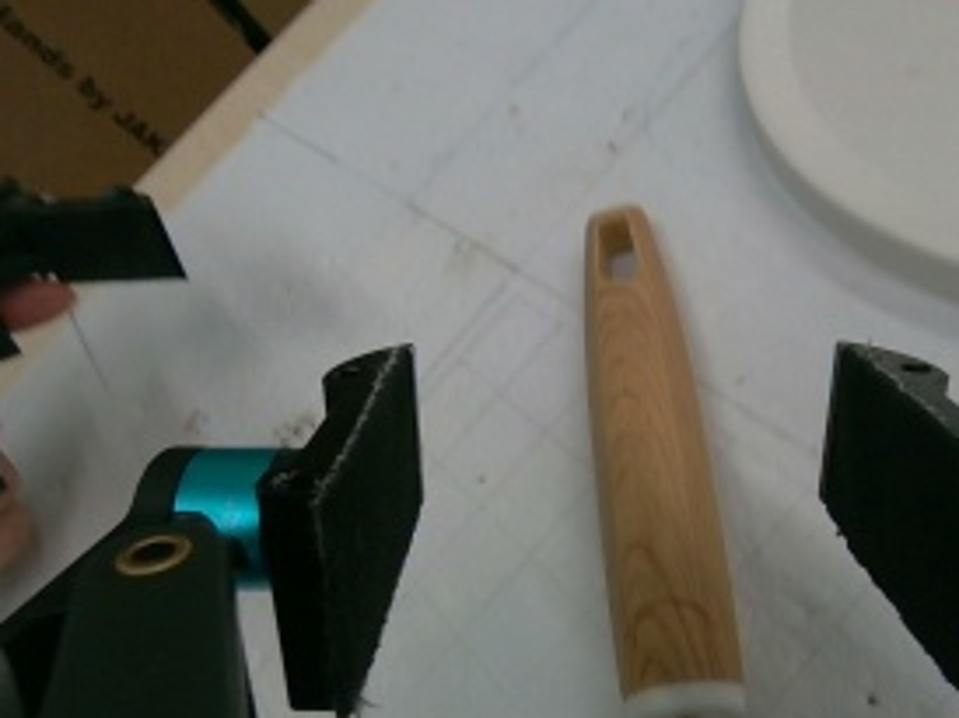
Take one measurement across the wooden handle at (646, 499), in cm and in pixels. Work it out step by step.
Actual size ≈ 2.2 cm
Edges: (600, 506), (714, 491)
Size in the image = √((714 - 600)² + (506 - 491)²) = 115 px
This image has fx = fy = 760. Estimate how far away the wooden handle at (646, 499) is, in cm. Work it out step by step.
Depth = focal length · actual size / size in the image = 760 · 2.2 / 115 = 14.5 cm
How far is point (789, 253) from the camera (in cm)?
18.0
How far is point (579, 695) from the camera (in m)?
0.150
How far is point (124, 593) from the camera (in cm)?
5.9
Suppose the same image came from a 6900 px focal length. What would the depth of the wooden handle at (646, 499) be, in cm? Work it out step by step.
Depth = focal length · actual size / size in the image = 6900 · 2.2 / 115 = 132.0 cm
